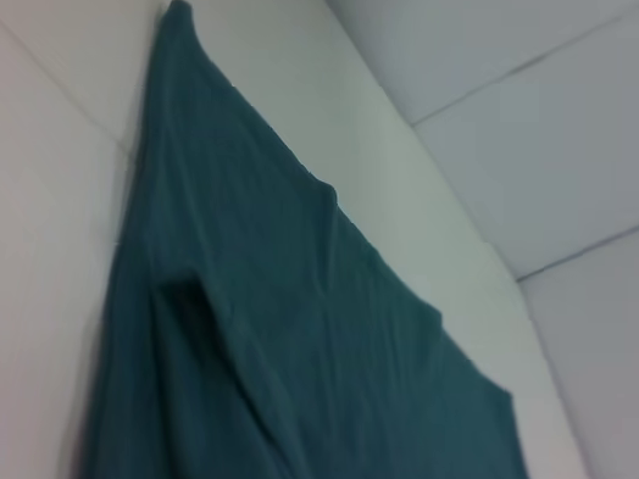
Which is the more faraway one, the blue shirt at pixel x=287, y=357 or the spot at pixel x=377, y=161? The spot at pixel x=377, y=161.
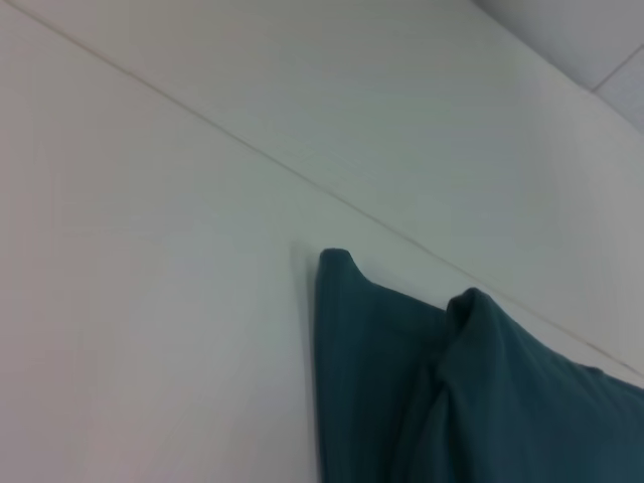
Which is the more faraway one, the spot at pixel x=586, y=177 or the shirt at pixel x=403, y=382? The spot at pixel x=586, y=177.
